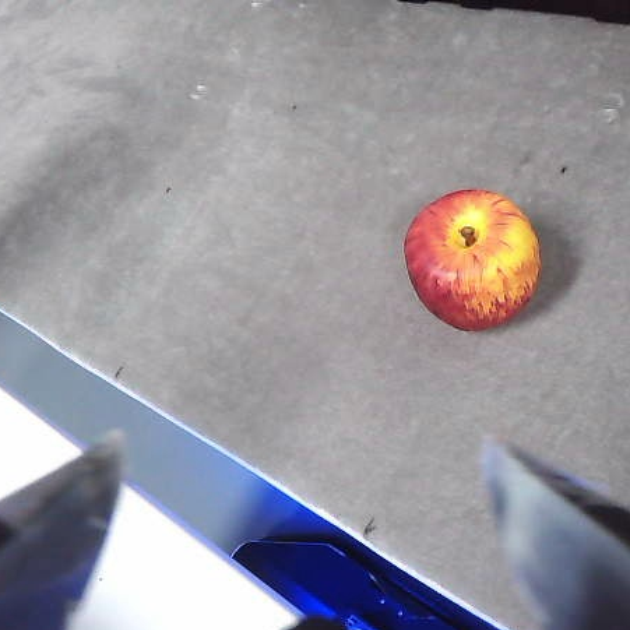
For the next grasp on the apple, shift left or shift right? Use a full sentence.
To center on the apple, the arm must translate right.

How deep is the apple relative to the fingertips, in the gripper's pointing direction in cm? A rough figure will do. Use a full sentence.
Projected onto the approach axis, the distance from the fingertips to the apple comes to 21 cm.

